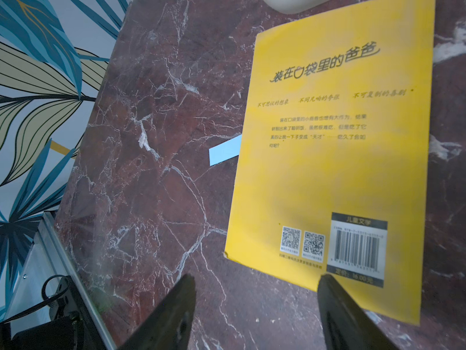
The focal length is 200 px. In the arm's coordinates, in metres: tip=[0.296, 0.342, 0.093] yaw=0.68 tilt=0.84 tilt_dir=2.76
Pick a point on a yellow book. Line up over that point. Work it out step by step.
Yellow book: pixel (329, 202)
Going straight down, the gripper lands at: (295, 263)
Error right in the image ≈ 0.027 m
Error up in the image ≈ 0.041 m
Image right, in the arm's axes = (cos(yaw), sin(yaw)) = (cos(0.68), sin(0.68)) = (0.778, 0.629)
Image up, in the arm's axes = (-sin(yaw), cos(yaw)) = (-0.629, 0.778)
Move = error right * image right + error up * image up = 0.027 * (0.778, 0.629) + 0.041 * (-0.629, 0.778) = (-0.005, 0.049) m
New position = tip + move = (0.296, 0.342) + (-0.005, 0.049) = (0.291, 0.391) m
Length of the move = sqrt((-0.005)^2 + 0.049^2) = 0.049 m
Lined up before moving (within 0.02 m)? 0.049 >= 0.02, so no
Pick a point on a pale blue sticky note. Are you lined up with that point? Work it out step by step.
Pale blue sticky note: pixel (226, 150)
Going straight down, the gripper lands at: (295, 263)
Error right in the image ≈ -0.076 m
Error up in the image ≈ 0.099 m
Image right, in the arm's axes = (cos(yaw), sin(yaw)) = (cos(0.68), sin(0.68)) = (0.778, 0.629)
Image up, in the arm's axes = (-sin(yaw), cos(yaw)) = (-0.629, 0.778)
Move = error right * image right + error up * image up = -0.076 * (0.778, 0.629) + 0.099 * (-0.629, 0.778) = (-0.121, 0.029) m
New position = tip + move = (0.296, 0.342) + (-0.121, 0.029) = (0.175, 0.371) m
Length of the move = sqrt((-0.121)^2 + 0.029^2) = 0.124 m
Lined up (within 0.02 m)? 0.124 >= 0.02, so no
